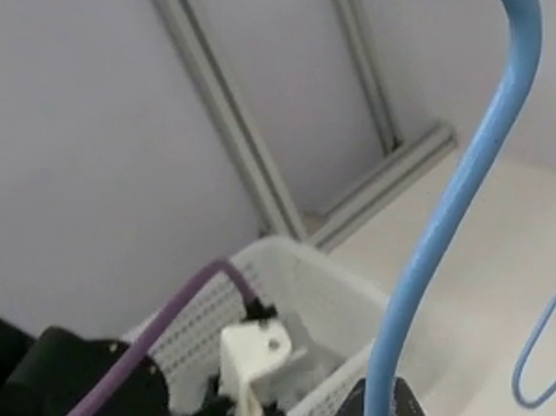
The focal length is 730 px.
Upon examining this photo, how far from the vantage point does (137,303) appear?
1.00 m

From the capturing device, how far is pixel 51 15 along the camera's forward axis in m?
0.85

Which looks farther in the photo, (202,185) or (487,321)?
(202,185)

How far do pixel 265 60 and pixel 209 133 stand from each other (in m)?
0.13

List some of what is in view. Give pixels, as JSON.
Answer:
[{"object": "blue hanger", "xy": [435, 254]}]

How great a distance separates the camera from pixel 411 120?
115.3 cm

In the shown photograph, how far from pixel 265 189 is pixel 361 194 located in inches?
6.47

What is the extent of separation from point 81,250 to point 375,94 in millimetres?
503

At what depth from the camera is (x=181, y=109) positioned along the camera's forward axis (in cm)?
97.0

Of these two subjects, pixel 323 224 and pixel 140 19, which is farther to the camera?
pixel 323 224

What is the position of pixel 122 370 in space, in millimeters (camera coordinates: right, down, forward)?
(-73, 77, 355)

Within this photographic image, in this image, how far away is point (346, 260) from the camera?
0.98 meters

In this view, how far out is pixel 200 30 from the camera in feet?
2.70

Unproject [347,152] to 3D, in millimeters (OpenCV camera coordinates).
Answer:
(113, -87, 1171)

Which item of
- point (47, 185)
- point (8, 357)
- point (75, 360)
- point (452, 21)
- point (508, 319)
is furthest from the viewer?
point (452, 21)

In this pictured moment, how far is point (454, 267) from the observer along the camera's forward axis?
888 millimetres

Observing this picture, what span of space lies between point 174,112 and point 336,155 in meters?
0.29

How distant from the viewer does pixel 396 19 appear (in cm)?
104.1
